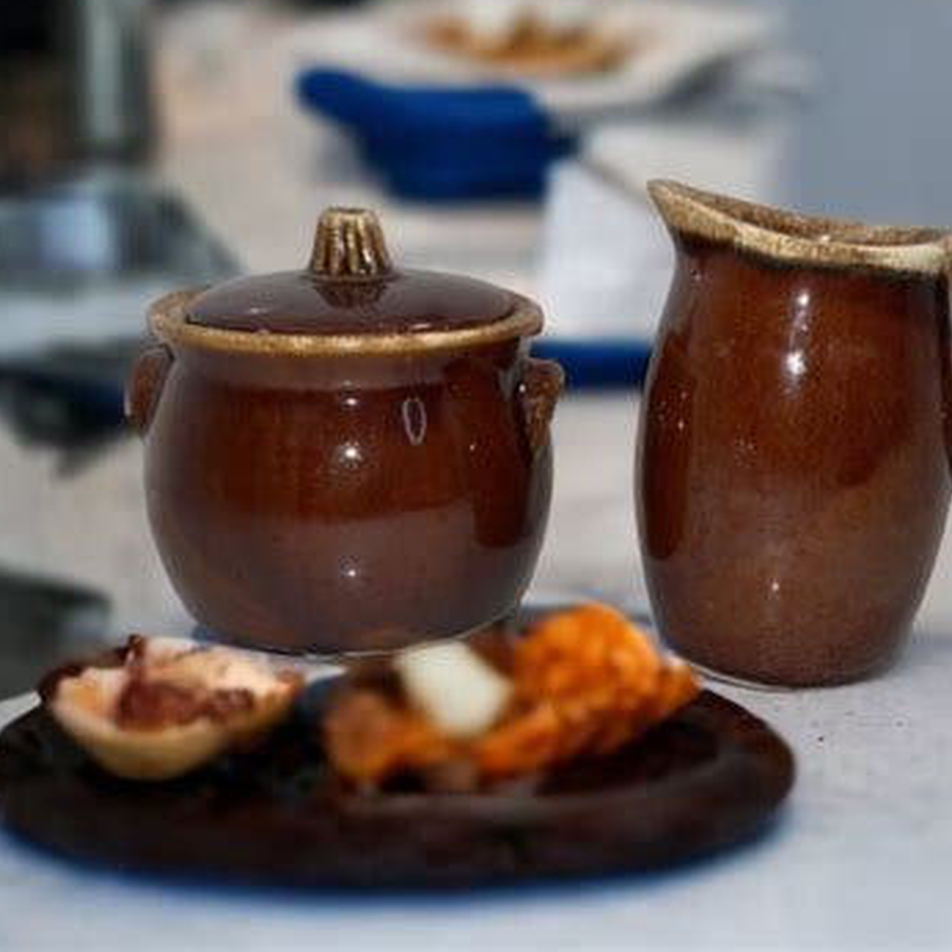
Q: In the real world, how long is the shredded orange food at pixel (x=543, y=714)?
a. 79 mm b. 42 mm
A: a
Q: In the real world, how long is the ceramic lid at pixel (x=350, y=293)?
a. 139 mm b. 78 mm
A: b
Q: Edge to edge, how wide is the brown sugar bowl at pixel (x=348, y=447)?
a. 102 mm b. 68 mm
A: a
